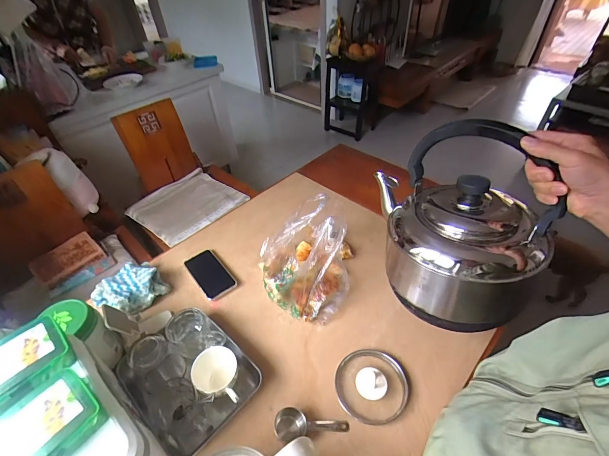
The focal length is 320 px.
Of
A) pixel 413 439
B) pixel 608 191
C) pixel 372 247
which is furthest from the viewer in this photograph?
pixel 372 247

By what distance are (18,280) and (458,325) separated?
1524 millimetres

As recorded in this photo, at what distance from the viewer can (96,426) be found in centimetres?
43.2

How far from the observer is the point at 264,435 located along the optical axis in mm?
582

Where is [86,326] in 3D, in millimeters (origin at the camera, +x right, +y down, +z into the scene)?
(-407, 184, 603)

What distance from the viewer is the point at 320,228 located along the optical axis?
852 millimetres

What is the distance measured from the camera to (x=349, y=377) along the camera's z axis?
25.22 inches

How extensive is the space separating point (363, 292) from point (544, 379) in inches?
18.60

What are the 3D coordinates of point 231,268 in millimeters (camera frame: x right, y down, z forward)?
(-196, 109, 869)

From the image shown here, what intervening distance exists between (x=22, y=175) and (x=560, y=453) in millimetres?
1510

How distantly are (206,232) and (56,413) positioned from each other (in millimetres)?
595

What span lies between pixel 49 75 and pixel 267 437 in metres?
1.95

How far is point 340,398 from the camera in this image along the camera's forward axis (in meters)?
0.61

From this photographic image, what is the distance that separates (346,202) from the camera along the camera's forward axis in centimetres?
104.3

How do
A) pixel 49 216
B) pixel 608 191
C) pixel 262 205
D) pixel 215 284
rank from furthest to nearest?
pixel 49 216 → pixel 262 205 → pixel 215 284 → pixel 608 191

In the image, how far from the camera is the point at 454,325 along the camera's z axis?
52.9cm

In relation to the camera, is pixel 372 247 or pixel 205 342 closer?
pixel 205 342

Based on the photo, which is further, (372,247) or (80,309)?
(372,247)

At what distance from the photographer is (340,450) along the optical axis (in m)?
0.56

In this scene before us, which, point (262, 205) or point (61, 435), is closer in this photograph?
point (61, 435)

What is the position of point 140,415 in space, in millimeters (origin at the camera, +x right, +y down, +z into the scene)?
(-282, 321, 553)

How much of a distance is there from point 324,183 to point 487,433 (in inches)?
35.20

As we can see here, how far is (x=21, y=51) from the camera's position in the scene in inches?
57.22
